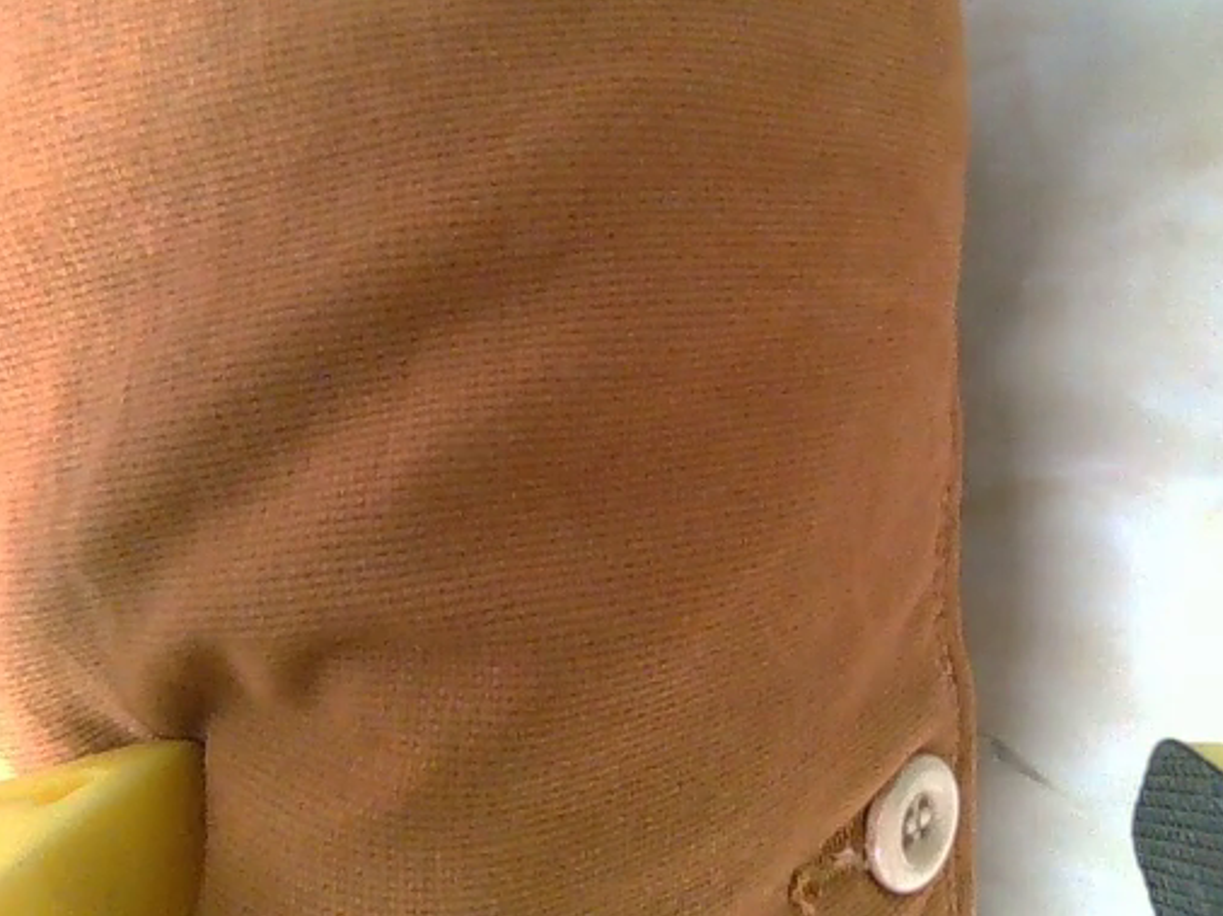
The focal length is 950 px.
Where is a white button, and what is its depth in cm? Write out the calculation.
Pixel: (914, 815)
Edges: (912, 760), (912, 893)
Size in the image = 893 − 760 = 133 px
Actual size ≈ 1.6 cm
Distance = focal length × actual size / size in the image = 950 × 1.6 / 133 = 11.4 cm
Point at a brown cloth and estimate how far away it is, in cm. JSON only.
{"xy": [436, 240], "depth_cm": 7.4}
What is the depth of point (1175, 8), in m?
0.119
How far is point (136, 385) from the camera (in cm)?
7.5
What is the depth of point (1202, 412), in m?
0.127
